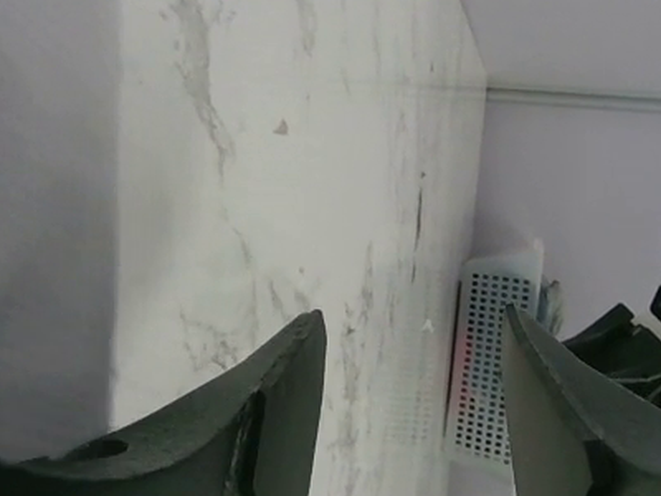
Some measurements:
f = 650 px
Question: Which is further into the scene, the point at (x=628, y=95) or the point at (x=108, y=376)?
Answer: The point at (x=628, y=95).

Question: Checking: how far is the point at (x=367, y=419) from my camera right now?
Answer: 16.4 inches.

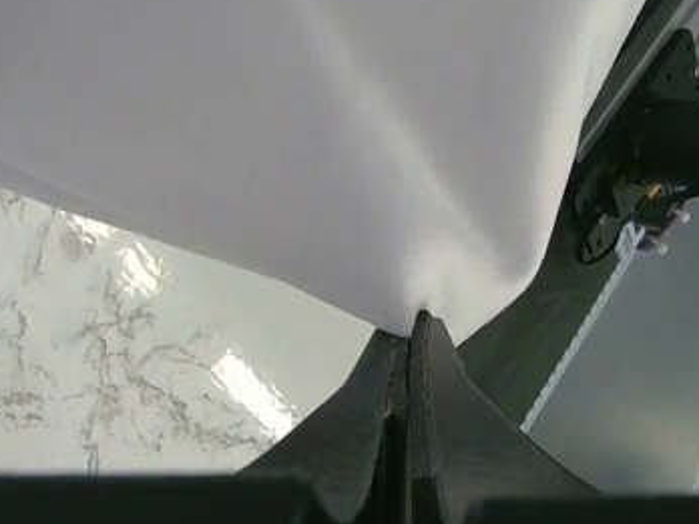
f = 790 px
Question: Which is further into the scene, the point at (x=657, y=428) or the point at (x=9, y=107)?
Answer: The point at (x=657, y=428).

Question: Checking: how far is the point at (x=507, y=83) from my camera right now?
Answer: 6.2 inches.

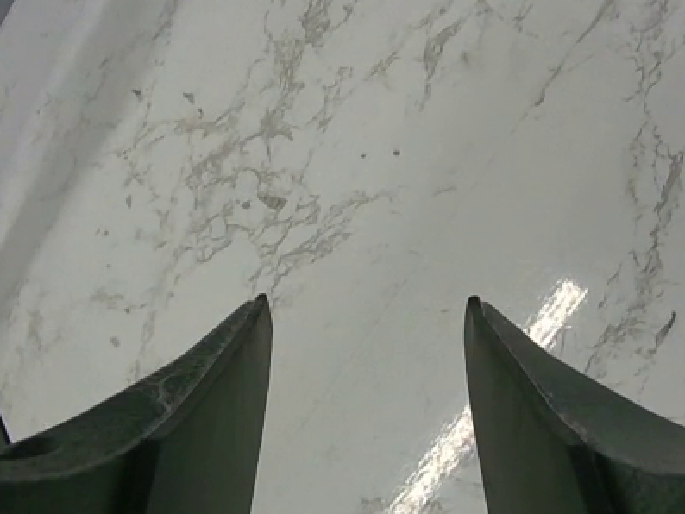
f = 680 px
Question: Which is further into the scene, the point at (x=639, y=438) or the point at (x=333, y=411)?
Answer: The point at (x=333, y=411).

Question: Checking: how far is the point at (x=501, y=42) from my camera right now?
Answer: 13.4 inches.

